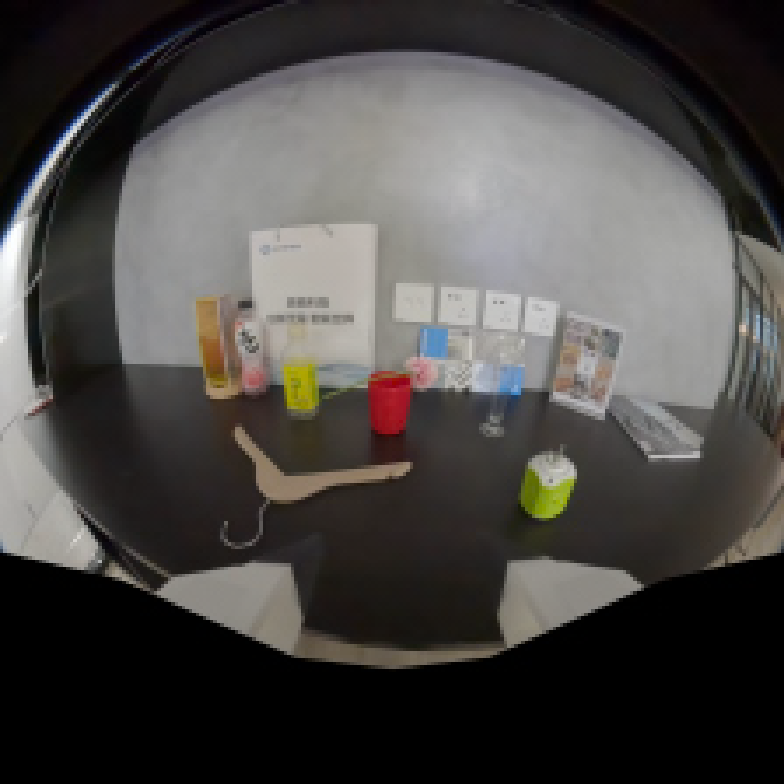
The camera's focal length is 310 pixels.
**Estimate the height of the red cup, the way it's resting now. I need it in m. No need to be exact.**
Its top is 0.09 m up.

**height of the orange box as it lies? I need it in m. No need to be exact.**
It's 0.20 m tall.

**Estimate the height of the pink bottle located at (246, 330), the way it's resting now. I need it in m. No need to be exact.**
Its top is 0.19 m up.

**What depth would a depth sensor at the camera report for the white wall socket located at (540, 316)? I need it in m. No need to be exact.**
About 0.63 m.

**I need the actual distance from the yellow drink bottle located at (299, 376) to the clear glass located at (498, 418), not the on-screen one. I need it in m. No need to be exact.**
Best guess: 0.35 m.

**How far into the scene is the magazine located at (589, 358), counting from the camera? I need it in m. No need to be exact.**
0.58 m or so.

